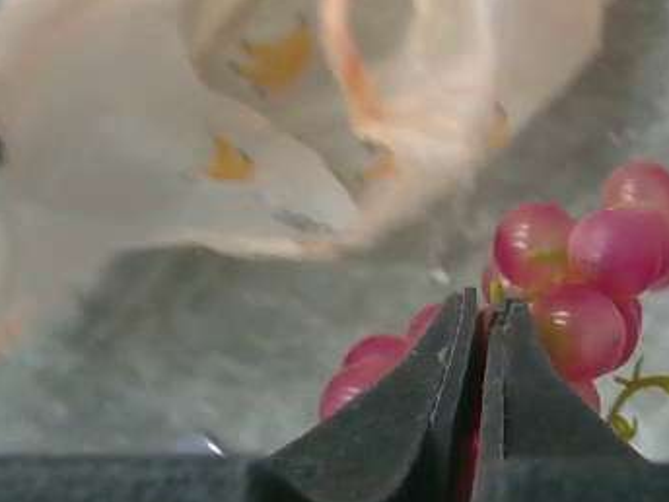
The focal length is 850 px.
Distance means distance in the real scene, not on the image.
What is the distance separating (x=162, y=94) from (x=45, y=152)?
0.068m

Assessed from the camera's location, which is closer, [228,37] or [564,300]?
[564,300]

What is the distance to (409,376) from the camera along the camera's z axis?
103mm

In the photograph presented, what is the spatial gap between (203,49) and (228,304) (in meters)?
0.156

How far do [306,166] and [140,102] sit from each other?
0.325 feet

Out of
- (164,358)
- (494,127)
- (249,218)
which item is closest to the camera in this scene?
(494,127)

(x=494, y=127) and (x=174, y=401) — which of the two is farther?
(x=174, y=401)

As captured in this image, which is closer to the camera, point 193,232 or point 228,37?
point 193,232

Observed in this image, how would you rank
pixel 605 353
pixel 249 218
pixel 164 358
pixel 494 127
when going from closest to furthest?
pixel 605 353 < pixel 494 127 < pixel 249 218 < pixel 164 358

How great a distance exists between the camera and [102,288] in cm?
56.5

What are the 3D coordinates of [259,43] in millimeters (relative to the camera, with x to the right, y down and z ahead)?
(-45, -132, 552)

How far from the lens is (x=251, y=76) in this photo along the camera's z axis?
1.822ft

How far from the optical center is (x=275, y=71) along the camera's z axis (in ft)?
1.823

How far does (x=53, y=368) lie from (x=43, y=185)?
0.122 meters

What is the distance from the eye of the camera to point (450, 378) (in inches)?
4.01

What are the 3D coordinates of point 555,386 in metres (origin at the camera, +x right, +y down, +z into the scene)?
(0.026, 0.016, 0.097)

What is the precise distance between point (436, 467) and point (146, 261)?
498 millimetres

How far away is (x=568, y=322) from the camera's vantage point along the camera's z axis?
0.147 m

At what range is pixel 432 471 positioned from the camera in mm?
74

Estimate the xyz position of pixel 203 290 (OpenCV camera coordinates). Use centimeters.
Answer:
(-7.4, 2.3, 53.0)

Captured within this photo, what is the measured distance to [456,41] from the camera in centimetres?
35.0

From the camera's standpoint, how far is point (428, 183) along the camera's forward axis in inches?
14.50

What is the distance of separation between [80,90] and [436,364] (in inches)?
16.84
